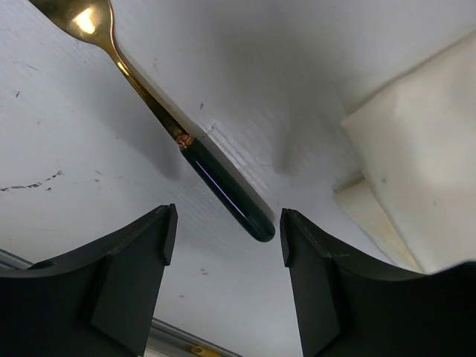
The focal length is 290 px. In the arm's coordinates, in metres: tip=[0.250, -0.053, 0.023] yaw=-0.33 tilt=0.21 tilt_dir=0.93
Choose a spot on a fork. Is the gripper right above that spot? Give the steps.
Fork: at (185, 142)
Where the gripper would land: (225, 200)
Gap right in the image ≈ -0.018 m
Gap up in the image ≈ 0.036 m
Image right, in the arm's axes = (cos(yaw), sin(yaw)) = (cos(-0.33), sin(-0.33)) = (0.946, -0.324)
Image up, in the arm's axes = (-sin(yaw), cos(yaw)) = (0.324, 0.946)
Move = gap right × image right + gap up × image up = -0.018 × (0.946, -0.324) + 0.036 × (0.324, 0.946) = (-0.005, 0.040) m
New position = tip + move = (0.250, -0.053) + (-0.005, 0.040) = (0.245, -0.013) m
Distance to move = √((-0.005)² + 0.040²) = 0.040 m
Lined up (within 0.02 m)? 0.040 ≥ 0.02, so no
